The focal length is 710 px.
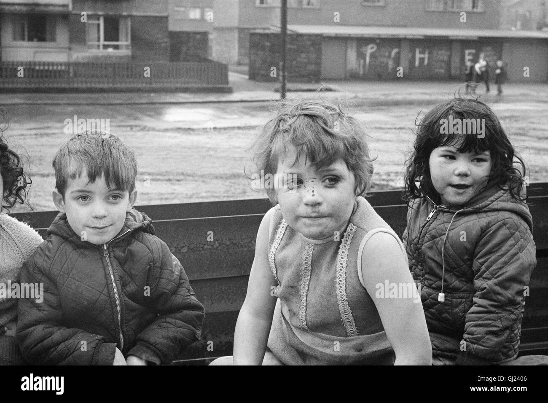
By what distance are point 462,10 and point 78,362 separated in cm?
3650

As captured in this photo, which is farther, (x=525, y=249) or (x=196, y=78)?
(x=196, y=78)

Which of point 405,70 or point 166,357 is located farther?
point 405,70

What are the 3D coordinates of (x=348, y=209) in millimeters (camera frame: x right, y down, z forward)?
(211, 23, 2023)

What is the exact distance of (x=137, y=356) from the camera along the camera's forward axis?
2.24 metres

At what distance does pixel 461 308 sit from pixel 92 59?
2717cm

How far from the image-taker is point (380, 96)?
23922 millimetres

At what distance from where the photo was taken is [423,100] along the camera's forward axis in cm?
2266

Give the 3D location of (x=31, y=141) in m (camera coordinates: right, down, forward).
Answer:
(-4.24, -1.06, 12.46)

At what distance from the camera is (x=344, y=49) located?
104ft

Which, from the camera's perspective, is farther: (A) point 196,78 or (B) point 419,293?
(A) point 196,78

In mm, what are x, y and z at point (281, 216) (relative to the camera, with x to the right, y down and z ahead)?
(23, 48, 2207)

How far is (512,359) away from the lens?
7.63 feet

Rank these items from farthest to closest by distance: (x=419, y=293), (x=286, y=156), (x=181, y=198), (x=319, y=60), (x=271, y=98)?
(x=319, y=60) > (x=271, y=98) > (x=181, y=198) > (x=419, y=293) > (x=286, y=156)

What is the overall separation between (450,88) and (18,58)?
17.8m

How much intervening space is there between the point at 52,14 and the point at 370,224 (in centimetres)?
2816

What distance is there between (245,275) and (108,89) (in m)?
20.4

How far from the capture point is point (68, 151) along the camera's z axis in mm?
2236

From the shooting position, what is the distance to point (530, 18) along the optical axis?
116 ft

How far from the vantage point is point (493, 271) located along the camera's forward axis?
2.31m

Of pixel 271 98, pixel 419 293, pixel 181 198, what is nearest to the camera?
pixel 419 293

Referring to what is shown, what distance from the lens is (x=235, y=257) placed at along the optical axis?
2.96 metres
